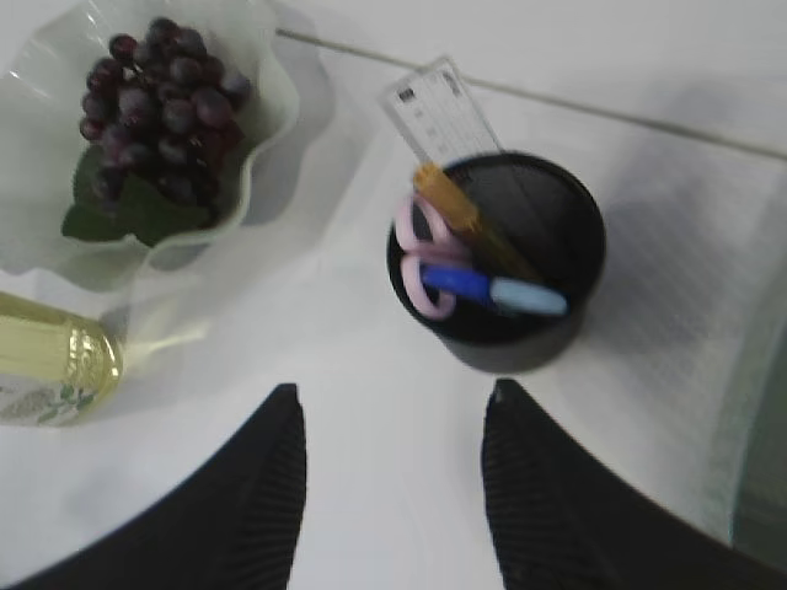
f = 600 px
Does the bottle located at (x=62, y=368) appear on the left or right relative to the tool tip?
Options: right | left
left

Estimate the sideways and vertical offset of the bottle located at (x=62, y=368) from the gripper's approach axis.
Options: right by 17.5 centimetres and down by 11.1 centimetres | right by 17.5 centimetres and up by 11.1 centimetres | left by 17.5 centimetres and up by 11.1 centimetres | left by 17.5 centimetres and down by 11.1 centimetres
left by 17.5 centimetres and down by 11.1 centimetres

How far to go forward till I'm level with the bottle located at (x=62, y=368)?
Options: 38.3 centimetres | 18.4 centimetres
18.4 centimetres

